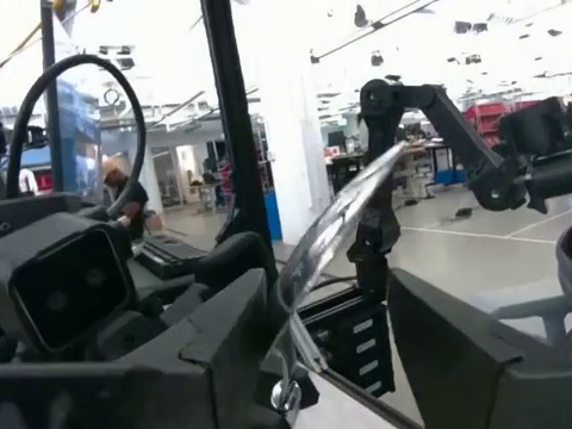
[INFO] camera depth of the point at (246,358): 8 centimeters
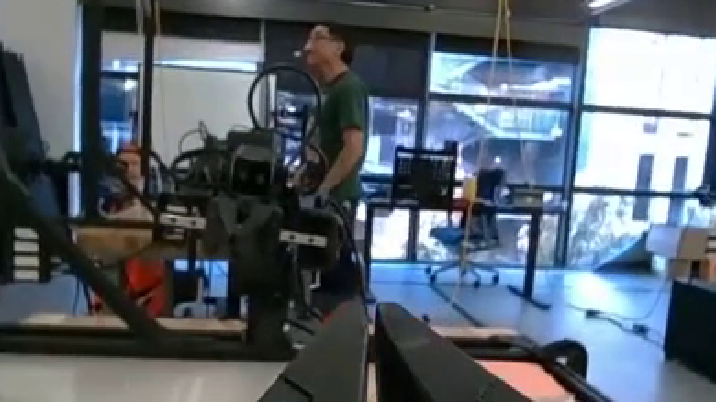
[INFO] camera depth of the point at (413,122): 382 centimeters
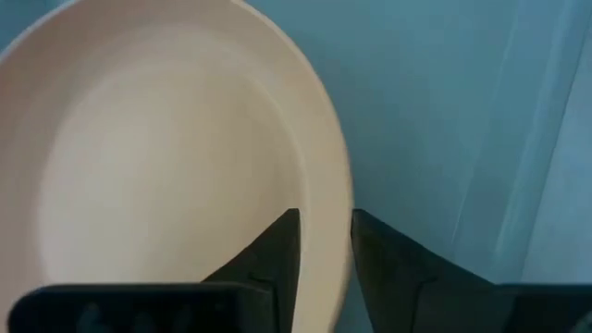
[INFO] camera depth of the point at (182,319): 4 centimeters
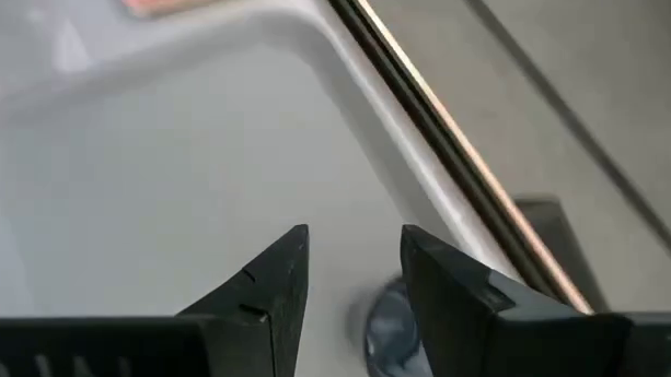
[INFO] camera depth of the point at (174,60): 33 centimeters
